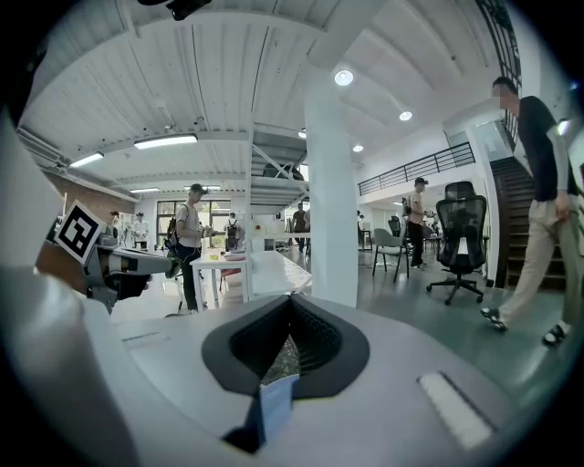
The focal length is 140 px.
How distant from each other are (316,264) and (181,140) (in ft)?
8.383

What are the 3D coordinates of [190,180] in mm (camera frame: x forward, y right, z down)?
(3465, -3091, -1450)

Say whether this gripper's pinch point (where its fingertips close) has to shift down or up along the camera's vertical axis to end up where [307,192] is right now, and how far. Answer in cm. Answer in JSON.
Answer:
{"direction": "up", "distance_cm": 32.3}

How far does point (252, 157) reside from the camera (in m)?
1.344

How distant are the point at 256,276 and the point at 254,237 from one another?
0.555m

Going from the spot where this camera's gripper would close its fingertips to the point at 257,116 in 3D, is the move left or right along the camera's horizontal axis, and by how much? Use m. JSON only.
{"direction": "left", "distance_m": 0.557}

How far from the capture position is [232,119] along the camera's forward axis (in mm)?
1810

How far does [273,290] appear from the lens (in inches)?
37.83

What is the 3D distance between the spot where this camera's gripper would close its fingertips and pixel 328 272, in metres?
0.767

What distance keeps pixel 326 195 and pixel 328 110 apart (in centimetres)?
71.6

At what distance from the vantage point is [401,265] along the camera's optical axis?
2230mm

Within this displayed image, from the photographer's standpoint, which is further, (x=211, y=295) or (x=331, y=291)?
(x=211, y=295)

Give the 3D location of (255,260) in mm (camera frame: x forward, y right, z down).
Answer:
(1996, -569, 482)

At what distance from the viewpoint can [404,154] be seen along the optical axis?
4.339m

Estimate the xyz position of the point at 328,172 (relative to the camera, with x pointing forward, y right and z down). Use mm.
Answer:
(835, 230, -356)

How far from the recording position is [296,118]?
6.251 ft

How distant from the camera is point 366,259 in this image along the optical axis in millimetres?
3086

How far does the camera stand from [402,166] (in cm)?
449.3

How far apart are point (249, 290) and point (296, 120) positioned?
2.503 m

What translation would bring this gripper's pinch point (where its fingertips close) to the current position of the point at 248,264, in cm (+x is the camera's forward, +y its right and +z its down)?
(75.7, -28.3, 18.2)

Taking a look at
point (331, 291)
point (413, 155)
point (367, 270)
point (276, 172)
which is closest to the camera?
point (331, 291)

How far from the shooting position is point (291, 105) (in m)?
1.632

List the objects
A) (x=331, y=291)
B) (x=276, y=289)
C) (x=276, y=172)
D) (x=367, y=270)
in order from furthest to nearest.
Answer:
(x=367, y=270) > (x=276, y=172) > (x=276, y=289) > (x=331, y=291)

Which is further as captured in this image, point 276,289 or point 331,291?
point 276,289

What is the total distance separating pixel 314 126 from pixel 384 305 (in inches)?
67.28

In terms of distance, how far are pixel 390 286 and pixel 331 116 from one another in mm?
1989

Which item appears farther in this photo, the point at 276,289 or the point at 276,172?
the point at 276,172
